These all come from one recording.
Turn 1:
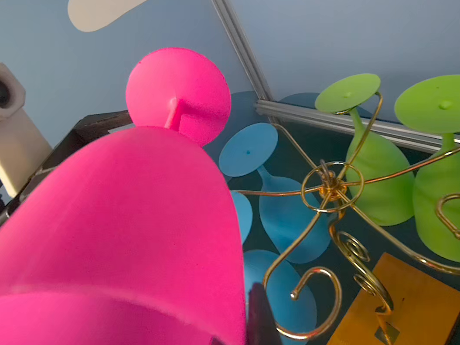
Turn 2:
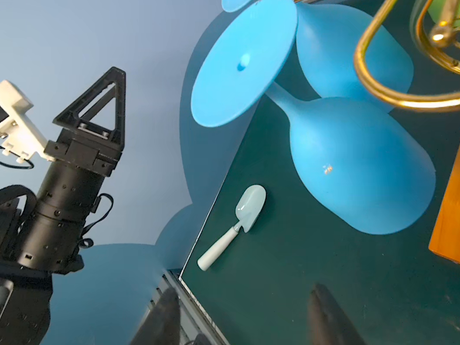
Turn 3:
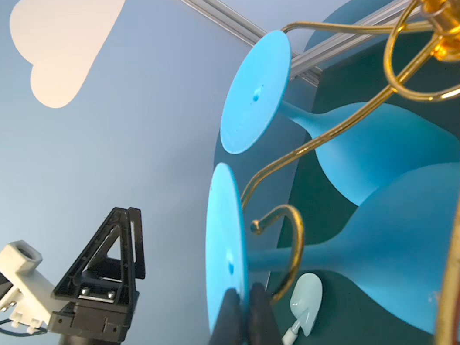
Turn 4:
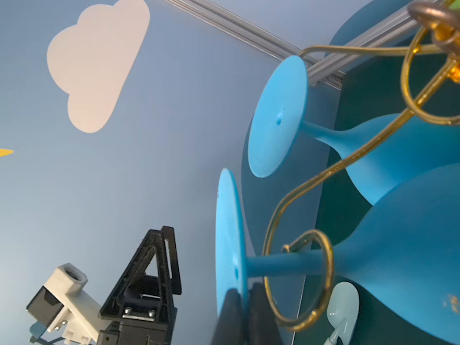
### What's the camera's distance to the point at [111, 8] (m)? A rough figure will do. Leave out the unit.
0.62

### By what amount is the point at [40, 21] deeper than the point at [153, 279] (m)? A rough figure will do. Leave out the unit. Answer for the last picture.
0.27

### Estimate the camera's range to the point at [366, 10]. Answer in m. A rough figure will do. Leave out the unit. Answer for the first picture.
0.49

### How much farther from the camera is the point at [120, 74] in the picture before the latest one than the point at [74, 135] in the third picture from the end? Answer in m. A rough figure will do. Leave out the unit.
0.33

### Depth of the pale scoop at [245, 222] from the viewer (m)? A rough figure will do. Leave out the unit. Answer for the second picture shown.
0.61

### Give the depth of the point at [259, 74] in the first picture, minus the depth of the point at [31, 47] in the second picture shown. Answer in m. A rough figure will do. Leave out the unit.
0.33

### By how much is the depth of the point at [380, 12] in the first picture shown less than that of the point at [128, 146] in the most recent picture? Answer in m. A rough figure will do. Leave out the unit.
0.16

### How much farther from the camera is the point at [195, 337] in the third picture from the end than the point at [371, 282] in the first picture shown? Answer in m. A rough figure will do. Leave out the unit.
0.25

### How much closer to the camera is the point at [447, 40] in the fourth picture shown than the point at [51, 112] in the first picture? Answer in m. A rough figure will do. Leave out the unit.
0.55

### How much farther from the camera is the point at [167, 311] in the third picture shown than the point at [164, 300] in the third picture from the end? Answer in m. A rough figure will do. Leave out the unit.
0.58

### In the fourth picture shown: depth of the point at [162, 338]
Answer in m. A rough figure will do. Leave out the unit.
0.29

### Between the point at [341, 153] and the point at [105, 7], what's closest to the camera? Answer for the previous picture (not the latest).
point at [341, 153]

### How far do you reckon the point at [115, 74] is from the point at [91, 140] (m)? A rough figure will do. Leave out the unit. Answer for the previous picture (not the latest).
0.14

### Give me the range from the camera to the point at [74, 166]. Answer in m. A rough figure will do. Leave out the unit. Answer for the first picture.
0.08

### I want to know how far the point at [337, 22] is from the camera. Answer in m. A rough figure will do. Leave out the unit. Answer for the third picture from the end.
0.23

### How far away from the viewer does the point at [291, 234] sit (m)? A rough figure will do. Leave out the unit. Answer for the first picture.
0.37

